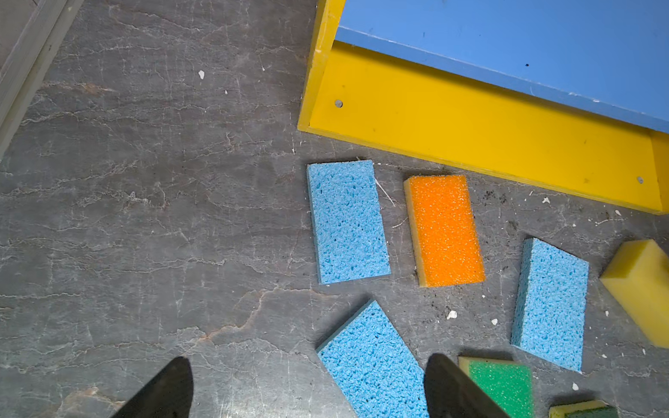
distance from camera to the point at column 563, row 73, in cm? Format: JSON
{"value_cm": 24.4}
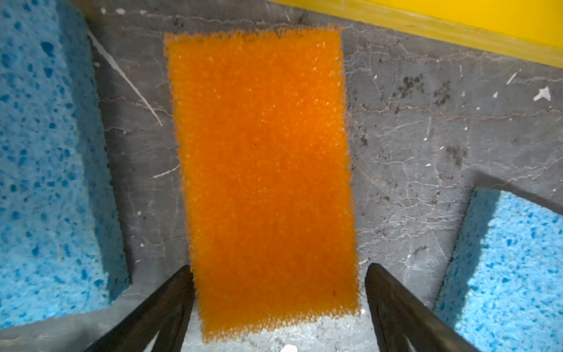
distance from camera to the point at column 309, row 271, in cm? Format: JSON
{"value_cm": 8.3}
